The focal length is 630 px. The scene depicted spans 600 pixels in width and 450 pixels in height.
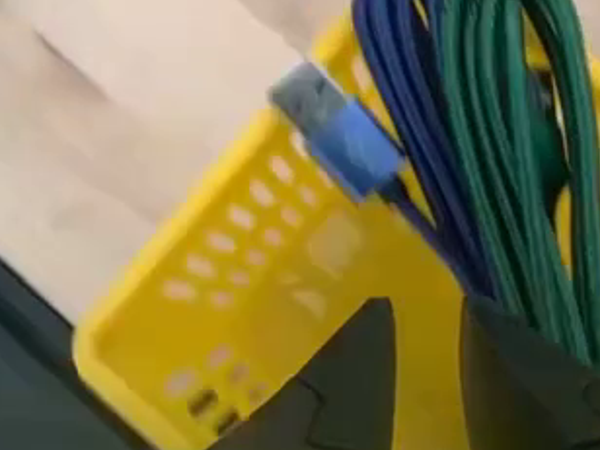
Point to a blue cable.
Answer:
[404,94]

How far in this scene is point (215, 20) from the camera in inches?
7.63

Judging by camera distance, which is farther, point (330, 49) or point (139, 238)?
point (139, 238)

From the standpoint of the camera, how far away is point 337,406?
0.067 m

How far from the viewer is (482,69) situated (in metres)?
0.107

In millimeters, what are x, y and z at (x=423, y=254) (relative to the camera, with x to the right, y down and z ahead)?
(35, 8, 175)

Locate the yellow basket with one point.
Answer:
(238,308)

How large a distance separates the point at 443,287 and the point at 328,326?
3.4 cm

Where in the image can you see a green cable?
[530, 133]

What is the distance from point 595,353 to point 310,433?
7.4 cm

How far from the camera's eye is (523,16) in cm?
10.7

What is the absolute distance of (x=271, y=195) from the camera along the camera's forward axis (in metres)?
0.147

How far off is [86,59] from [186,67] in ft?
0.102

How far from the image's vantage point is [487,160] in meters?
0.110

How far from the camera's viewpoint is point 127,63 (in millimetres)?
197

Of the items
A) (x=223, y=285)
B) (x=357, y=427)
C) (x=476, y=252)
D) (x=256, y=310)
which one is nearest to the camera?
(x=357, y=427)

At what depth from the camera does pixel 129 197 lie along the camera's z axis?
0.194 metres

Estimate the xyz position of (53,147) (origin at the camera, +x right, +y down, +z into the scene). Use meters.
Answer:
(-0.073, -0.024, 0.199)

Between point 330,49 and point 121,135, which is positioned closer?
point 330,49

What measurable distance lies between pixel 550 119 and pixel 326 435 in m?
0.077
